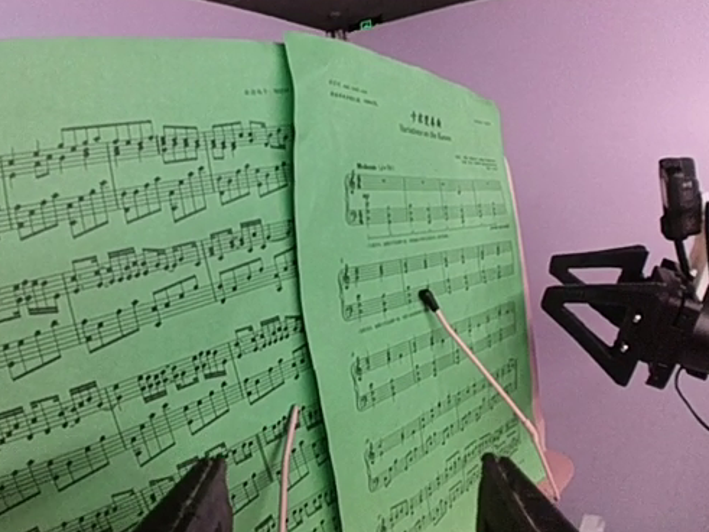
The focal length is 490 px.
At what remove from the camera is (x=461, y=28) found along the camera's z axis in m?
0.709

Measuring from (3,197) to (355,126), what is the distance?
0.158 meters

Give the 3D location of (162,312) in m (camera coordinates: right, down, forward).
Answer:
(-0.066, 0.017, 0.161)

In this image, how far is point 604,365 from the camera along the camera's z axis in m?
0.286

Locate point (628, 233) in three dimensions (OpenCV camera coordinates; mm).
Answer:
(389, -41, 624)

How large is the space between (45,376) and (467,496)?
0.845ft

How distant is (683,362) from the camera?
0.933ft

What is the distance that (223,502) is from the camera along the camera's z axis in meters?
0.094

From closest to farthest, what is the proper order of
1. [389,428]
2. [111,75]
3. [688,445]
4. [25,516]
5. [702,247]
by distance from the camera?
[25,516]
[111,75]
[389,428]
[702,247]
[688,445]

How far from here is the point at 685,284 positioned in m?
0.282

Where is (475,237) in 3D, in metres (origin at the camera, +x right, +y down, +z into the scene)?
(0.078, -0.018, 0.311)

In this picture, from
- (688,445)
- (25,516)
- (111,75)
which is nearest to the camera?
(25,516)

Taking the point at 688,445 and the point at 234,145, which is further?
the point at 688,445

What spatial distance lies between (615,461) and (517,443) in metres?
0.483

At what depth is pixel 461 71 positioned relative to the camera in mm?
728

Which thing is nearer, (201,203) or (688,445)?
(201,203)

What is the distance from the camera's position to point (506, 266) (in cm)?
33.4

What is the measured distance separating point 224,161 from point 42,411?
0.111 metres

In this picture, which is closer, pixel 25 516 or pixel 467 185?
pixel 25 516

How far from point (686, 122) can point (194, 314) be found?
66.5 centimetres

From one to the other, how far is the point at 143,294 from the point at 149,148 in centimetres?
5.1

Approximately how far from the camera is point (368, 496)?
222 mm

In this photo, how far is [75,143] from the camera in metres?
0.139
